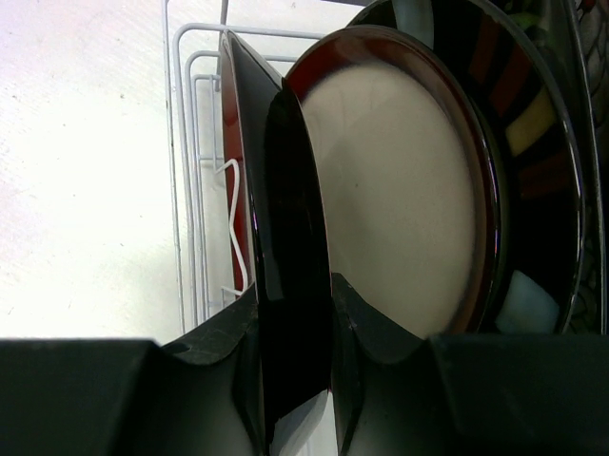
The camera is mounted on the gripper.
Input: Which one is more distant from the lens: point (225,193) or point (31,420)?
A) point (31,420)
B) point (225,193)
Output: B
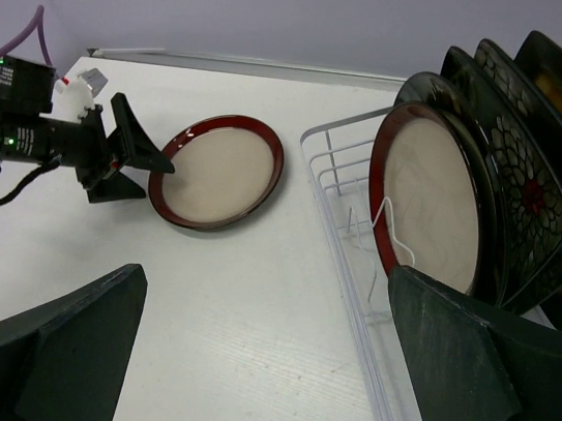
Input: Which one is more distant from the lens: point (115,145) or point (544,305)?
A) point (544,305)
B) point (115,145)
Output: B
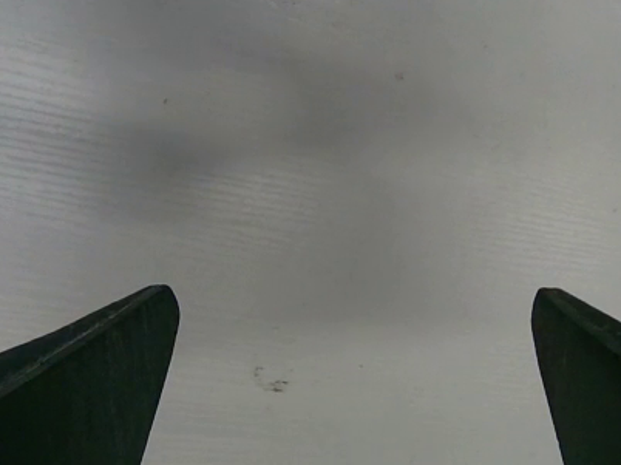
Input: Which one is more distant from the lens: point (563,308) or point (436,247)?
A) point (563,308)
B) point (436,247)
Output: B
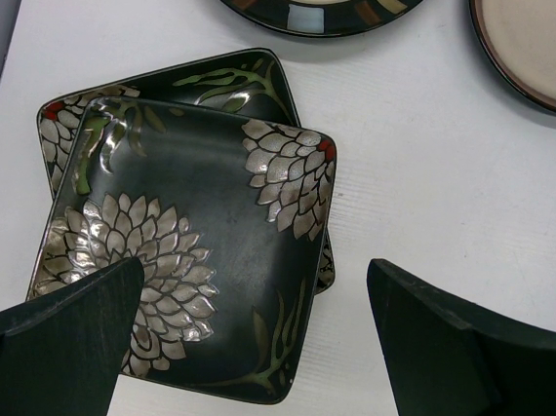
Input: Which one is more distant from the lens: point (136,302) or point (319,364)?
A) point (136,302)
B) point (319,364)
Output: B
